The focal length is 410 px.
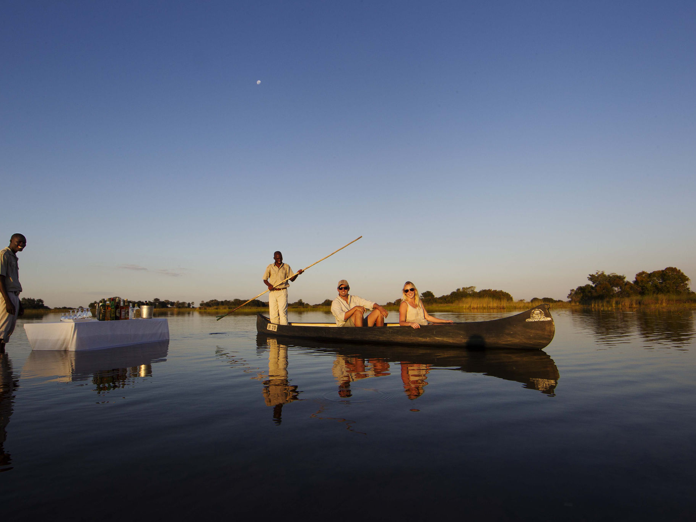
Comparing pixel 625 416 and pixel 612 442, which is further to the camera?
pixel 625 416

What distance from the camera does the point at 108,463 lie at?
229 cm

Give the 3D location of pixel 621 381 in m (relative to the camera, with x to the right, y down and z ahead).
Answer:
(3.20, 1.42, 4.87)

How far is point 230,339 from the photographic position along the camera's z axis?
37.2ft

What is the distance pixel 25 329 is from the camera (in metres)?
7.72

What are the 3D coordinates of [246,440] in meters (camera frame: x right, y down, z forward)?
(-0.67, 1.19, 2.67)

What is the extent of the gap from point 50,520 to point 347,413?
6.85 feet

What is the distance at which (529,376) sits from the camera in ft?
17.1

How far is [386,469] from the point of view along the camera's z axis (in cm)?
221

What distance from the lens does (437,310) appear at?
3392 cm

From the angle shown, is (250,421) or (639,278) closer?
(250,421)

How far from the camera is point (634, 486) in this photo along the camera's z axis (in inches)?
81.4

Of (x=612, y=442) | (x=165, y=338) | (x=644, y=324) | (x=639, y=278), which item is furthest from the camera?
(x=639, y=278)

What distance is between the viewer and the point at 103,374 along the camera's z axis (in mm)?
5286

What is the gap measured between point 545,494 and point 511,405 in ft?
6.01

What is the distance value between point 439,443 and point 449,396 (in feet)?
4.85

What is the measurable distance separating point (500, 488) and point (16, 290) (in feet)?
26.5

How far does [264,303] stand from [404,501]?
5050 cm

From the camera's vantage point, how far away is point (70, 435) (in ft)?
9.21

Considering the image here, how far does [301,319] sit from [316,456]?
22085 mm

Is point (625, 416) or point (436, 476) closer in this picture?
point (436, 476)

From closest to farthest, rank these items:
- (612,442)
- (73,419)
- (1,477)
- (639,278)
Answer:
1. (1,477)
2. (612,442)
3. (73,419)
4. (639,278)

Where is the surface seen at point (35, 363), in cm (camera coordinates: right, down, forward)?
(-504, 165, 641)
